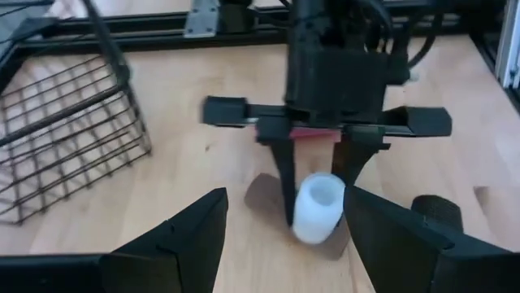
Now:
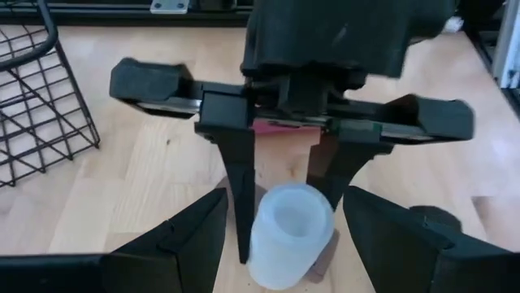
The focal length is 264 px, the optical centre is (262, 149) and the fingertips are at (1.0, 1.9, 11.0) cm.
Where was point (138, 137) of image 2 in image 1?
[182, 145]
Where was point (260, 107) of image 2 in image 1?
[296, 121]
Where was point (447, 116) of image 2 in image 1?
[429, 123]
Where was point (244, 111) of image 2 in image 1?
[287, 126]
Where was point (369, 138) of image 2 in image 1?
[374, 139]
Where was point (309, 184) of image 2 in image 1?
[333, 172]
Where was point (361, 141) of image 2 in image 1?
[367, 142]
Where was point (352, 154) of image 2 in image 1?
[361, 151]
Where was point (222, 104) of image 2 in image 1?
[273, 123]
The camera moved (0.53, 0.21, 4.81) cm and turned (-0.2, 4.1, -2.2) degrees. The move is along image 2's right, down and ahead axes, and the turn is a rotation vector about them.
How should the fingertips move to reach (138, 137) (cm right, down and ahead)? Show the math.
Same point in image 1: (182, 145)
Lens distortion: small
With the camera's turn undone = (182, 145) rotated by (0.2, -4.1, 2.2) degrees = (161, 140)
Shift in x = 161 − 138 = 23 px
Pixels from centre = 161 − 262 = -101 px
Depth = (focal length × move right − pixels from centre × move ahead) / shift = (264 × 0.53 − (-101) × 4.81) / 23 = (139.92 − (-485.81)) / 23 = 625.73 / 23 = 27.2 cm
Right of the camera = (x − centre x) × depth / focal length = (138 − 262) × 27.2 / 264 = -12.8 cm
Down from the camera = (y − centre y) × depth / focal length = (137 − 149) × 27.2 / 264 = -1.2 cm
From the fingertips = (right, down, depth) − fingertips = (-12.8, -1.2, 27.2) − (1.0, 1.9, 11.0) = (-13.8, -3.1, 16.2) cm
Would the fingertips close on that exact spot? no
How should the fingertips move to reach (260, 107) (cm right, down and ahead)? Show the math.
Same point in image 1: (296, 121)
Lens distortion: small, but the point shifts too little to triangulate reliably
Estimated depth ≈ 13.5 cm
Right of the camera = (x − centre x) × depth / focal length = (260 − 262) × 13.5 / 264 = -0.1 cm
Down from the camera = (y − centre y) × depth / focal length = (107 − 149) × 13.5 / 264 = -2.1 cm
From the fingertips = (right, down, depth) − fingertips = (-0.1, -2.1, 13.5) − (1.0, 1.9, 11.0) = (-1.1, -4.0, 2.5) cm
Would the fingertips close on that exact spot? no
